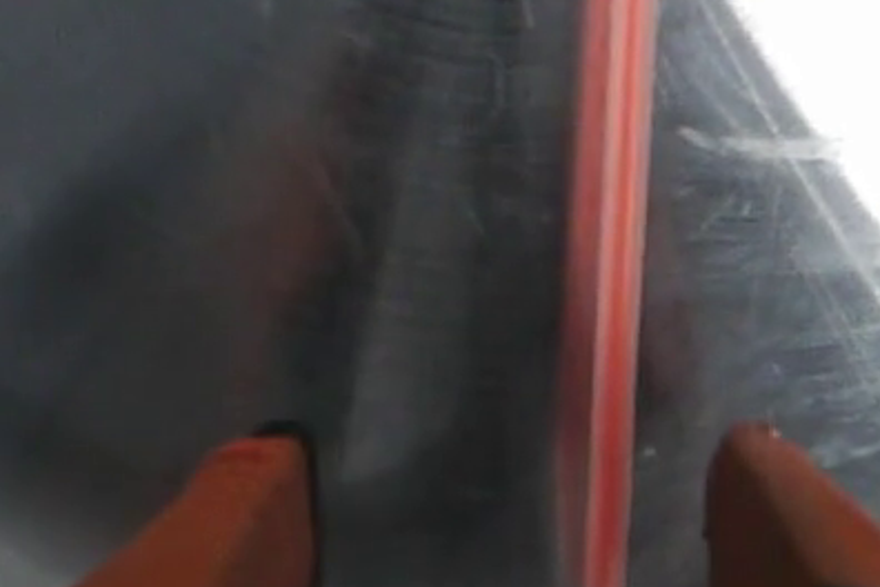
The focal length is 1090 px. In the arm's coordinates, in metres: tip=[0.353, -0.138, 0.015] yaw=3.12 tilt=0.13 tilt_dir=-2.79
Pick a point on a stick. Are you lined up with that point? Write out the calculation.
Stick: at (610, 239)
Spot straight below the gripper: (505, 407)
Gap right in the picture ~ 0.014 m
Gap up in the picture ~ 0.022 m
Picture right, in the arm's axes = (cos(yaw), sin(yaw)) = (cos(3.12), sin(3.12)) = (-1.000, 0.022)
Picture up, in the arm's axes = (-sin(yaw), cos(yaw)) = (-0.022, -1.000)
Move = gap right * picture right + gap up * picture up = 0.014 * (-1.000, 0.022) + 0.022 * (-0.022, -1.000) = (-0.014, -0.022) m
Goal = tip + move = (0.353, -0.138) + (-0.014, -0.022) = (0.339, -0.160) m
Length of the move = sqrt((-0.014)**2 + (-0.022)**2) = 0.026 m
Lined up (within 0.02 m)? 0.026 >= 0.02, so no
